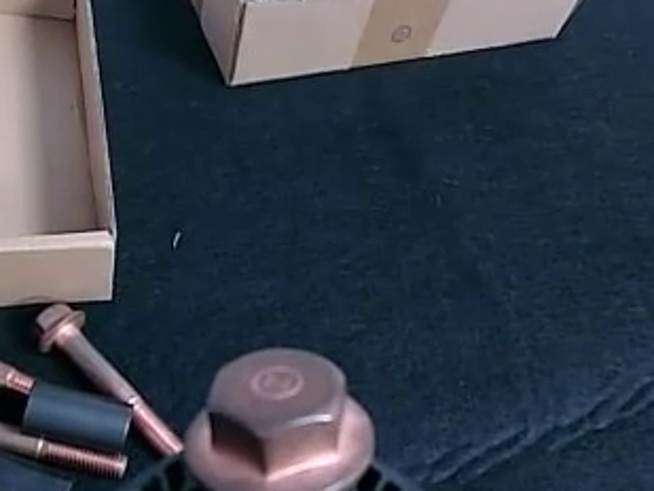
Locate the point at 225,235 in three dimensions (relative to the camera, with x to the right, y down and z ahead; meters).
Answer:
(-0.041, -0.004, 0.389)

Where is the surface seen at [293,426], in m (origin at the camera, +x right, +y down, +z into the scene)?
(-0.004, 0.021, 0.110)

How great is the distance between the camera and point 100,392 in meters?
0.331

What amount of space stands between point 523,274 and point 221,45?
0.164 m

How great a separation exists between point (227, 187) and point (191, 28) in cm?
8.6

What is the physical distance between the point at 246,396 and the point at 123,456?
0.219 m

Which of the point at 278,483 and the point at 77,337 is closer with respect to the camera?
the point at 278,483

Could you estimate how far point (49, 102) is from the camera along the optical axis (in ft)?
1.261

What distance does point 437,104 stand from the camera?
1.492 feet

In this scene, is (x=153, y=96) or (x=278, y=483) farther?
(x=153, y=96)

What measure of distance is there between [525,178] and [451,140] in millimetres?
38

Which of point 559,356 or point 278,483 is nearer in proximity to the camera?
point 278,483

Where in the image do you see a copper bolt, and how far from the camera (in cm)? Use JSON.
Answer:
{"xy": [284, 441], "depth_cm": 11.0}

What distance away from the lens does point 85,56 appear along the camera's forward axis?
0.381 m

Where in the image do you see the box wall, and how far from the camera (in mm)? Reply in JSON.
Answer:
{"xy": [94, 115], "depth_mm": 362}

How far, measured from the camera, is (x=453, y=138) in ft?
1.463

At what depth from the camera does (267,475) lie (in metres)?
0.111

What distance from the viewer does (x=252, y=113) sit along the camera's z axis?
1.400 ft

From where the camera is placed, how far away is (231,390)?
0.115 metres
